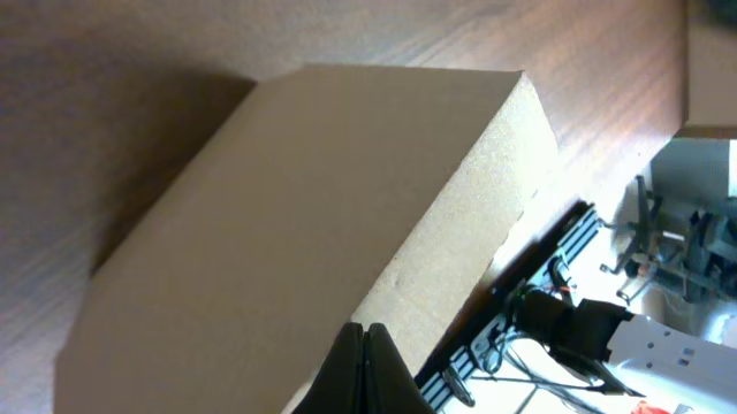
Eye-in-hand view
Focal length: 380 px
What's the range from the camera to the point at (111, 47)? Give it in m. 0.240 m
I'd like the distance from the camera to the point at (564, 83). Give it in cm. 49.3 cm
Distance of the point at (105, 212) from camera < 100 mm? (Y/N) N
